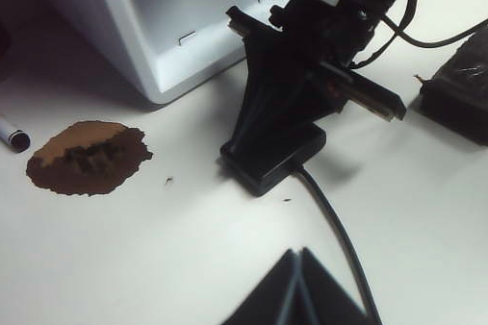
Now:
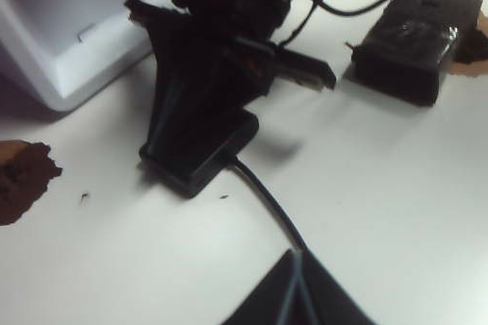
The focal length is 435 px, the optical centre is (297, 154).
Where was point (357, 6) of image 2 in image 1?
[435, 39]
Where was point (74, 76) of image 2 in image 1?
[172, 75]
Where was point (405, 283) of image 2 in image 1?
[443, 305]
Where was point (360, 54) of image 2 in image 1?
[429, 88]
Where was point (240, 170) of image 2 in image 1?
[304, 178]
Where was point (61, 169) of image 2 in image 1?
[151, 154]
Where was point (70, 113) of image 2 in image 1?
[165, 107]
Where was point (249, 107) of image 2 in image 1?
[320, 123]
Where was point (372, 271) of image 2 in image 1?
[413, 289]
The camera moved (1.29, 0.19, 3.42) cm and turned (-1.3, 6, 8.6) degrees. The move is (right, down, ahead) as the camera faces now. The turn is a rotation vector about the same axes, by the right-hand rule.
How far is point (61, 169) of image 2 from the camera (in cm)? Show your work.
In image 1: (151, 154)
Lens distortion: small
With the camera's turn undone = (151, 154) rotated by (1.3, -6, -8.6) degrees = (99, 170)
Disparity in x = 99 − 61 = 38 px
Pixels from centre = 99 − 297 = -198 px
Depth = (focal length × move right − pixels from centre × move ahead) / disparity = (435 × 1.29 − (-198) × 3.42) / 38 = (561.15 − (-677.16)) / 38 = 1238.31 / 38 = 32.6 cm
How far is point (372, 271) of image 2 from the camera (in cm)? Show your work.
In image 1: (413, 289)
Lens distortion: small
With the camera's turn undone = (413, 289) rotated by (1.3, -6, -8.6) degrees = (382, 260)
Disparity in y = 260 − 271 = -11 px
Pixels from centre = 260 − 154 = 106 px
Depth = (focal length × move down − pixels from centre × move ahead) / disparity = (435 × 0.19 − 106 × 3.42) / (-11) = (82.65 − 362.52) / (-11) = -279.87 / (-11) = 25.4 cm
